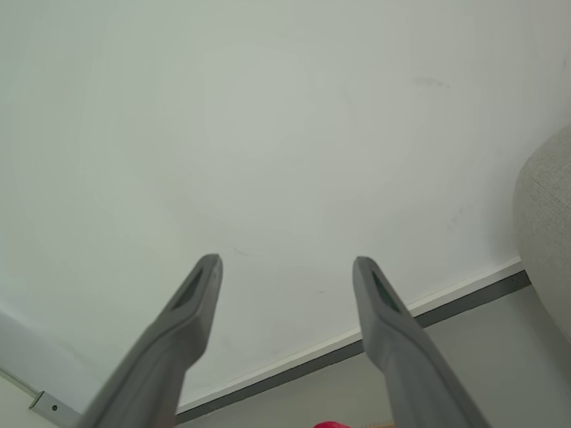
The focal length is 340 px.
the point at (26,133) distance from the point at (63,75) (meters) = 0.140
measured depth of the point at (87,196) (meters) = 0.638
more distant of the point at (100,165) / the point at (214,358) = point at (214,358)
farther item, the point at (315,421) vs the point at (85,319) = point at (85,319)
